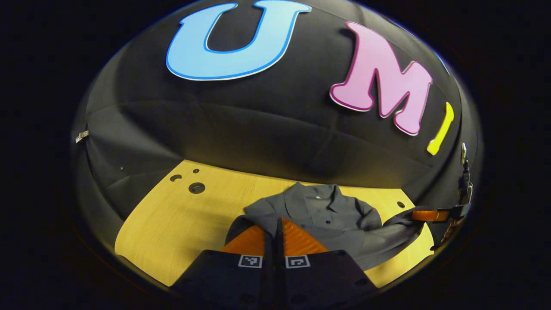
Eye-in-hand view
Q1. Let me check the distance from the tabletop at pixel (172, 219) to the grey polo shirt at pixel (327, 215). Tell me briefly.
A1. Around 16.7in.

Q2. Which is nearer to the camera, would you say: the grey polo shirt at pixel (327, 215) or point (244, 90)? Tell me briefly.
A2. Going with point (244, 90).

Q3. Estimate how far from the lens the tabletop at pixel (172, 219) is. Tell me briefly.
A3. That's 9.6in.

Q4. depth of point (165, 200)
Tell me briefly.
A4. Roughly 11.3in.

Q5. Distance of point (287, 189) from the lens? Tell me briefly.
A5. Approximately 16.2in.

